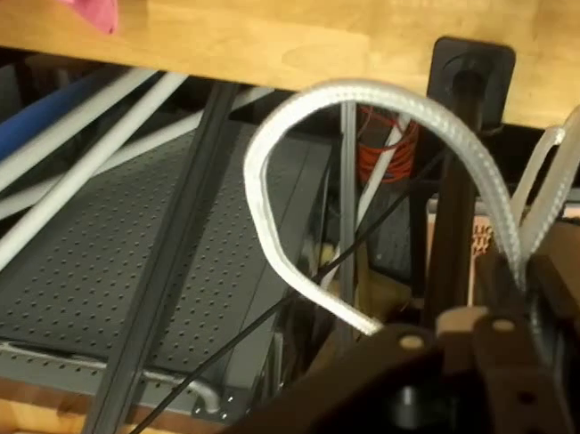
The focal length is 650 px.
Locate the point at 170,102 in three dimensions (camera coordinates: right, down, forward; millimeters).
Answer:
(-272, -268, 1593)

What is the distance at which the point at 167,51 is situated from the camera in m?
0.665

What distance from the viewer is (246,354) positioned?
1.150 m

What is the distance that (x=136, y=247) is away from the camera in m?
1.281

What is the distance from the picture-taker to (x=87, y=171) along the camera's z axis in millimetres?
1174

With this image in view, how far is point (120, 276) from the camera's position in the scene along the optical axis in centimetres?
123.0

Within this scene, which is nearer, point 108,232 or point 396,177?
point 108,232

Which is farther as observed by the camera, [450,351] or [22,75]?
[22,75]

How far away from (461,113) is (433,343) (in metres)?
0.454

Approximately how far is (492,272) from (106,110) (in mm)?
1110

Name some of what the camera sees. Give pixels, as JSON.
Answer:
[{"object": "thin rope", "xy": [462, 144]}]

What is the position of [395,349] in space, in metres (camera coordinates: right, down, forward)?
(0.019, 0.024, 0.116)

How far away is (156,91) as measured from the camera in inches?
49.88

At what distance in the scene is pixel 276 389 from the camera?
4.232 ft

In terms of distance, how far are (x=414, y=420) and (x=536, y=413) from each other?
0.032 m

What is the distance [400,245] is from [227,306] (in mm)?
776

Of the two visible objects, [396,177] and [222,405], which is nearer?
[222,405]

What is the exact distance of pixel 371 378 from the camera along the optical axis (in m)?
0.109
